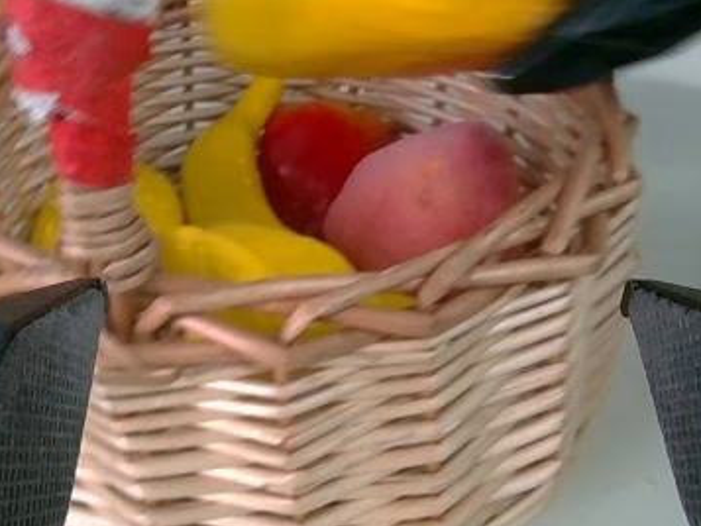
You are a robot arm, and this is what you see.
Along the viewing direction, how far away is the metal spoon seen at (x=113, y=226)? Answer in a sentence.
I don't see any metal spoon in this image.

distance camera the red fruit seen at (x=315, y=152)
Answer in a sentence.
The depth is 277 millimeters.

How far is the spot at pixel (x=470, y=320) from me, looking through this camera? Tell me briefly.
Looks like 156 millimeters.

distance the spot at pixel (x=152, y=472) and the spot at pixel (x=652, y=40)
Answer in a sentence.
I'd say 135 millimeters.

